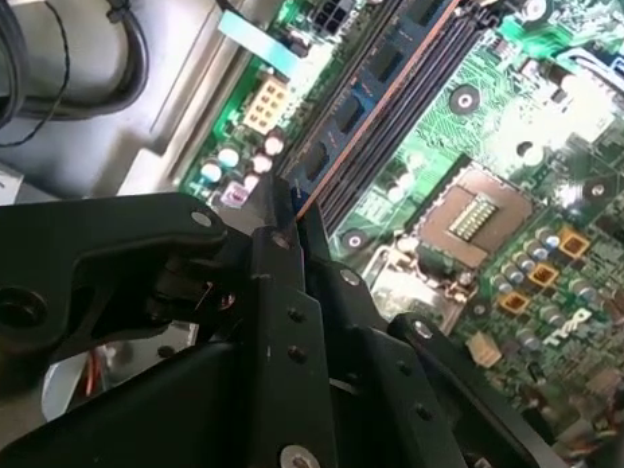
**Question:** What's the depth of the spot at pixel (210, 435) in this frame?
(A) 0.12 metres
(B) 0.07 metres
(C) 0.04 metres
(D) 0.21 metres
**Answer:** B

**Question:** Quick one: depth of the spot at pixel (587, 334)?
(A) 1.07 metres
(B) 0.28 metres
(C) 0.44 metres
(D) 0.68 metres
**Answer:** B

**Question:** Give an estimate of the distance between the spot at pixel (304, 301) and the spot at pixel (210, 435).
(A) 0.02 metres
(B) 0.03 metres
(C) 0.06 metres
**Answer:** B

